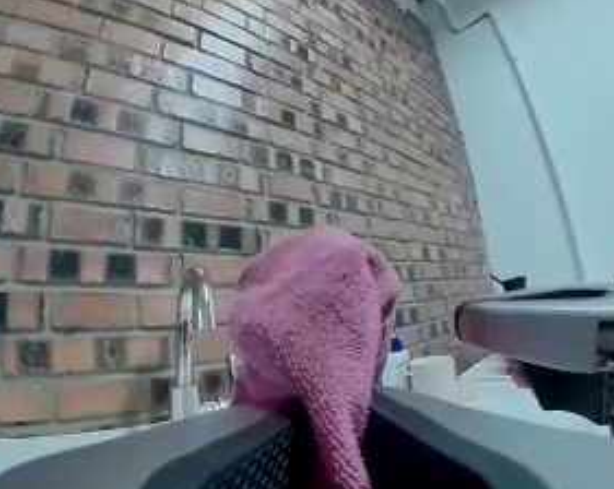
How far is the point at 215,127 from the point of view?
1.994ft

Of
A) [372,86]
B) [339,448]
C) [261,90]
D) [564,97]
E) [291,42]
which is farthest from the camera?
[564,97]

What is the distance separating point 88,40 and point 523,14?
186.9 centimetres

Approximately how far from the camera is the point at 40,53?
404 millimetres

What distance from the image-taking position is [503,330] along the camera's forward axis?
145 millimetres

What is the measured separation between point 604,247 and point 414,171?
0.86m

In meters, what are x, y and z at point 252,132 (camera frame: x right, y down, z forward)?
(-0.116, -0.236, 0.665)

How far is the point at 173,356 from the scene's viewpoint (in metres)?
0.48

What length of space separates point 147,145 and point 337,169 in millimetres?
466

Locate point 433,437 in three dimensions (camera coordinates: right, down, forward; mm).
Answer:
(31, 49, 73)

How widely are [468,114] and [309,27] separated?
41.44 inches

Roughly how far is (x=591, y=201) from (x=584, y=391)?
1.41 meters

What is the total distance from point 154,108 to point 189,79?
104 millimetres

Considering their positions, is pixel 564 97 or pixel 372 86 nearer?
pixel 372 86

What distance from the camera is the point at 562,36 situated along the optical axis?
1121mm

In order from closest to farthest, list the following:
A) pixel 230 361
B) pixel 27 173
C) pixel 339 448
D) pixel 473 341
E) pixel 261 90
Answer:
pixel 339 448, pixel 473 341, pixel 27 173, pixel 230 361, pixel 261 90

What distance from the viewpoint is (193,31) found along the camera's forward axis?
607mm

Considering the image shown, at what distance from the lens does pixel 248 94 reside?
0.67 meters

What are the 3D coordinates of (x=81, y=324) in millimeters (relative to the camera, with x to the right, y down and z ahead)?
(-312, 112, 407)

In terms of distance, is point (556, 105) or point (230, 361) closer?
point (230, 361)

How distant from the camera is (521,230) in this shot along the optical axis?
1.31 meters

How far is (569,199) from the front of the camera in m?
1.14

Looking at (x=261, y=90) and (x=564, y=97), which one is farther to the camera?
(x=564, y=97)
